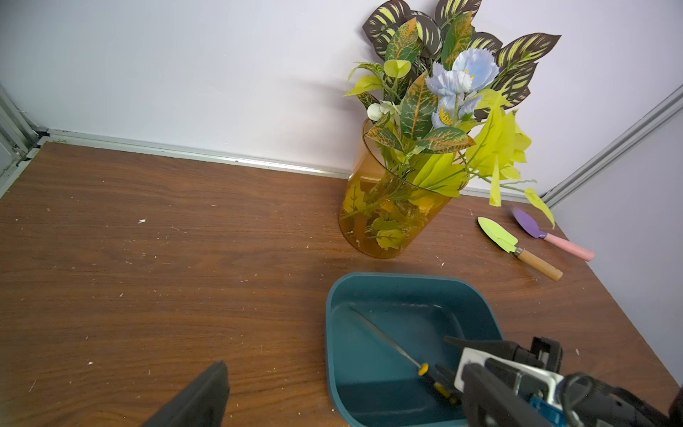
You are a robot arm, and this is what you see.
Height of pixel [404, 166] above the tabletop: 160 mm.
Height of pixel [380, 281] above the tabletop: 56 mm.
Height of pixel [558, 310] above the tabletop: 0 mm.
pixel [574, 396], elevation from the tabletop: 167 mm.
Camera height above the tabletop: 336 mm.
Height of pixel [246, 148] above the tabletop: 22 mm.
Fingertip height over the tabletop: 234 mm.
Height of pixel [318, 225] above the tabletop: 0 mm.
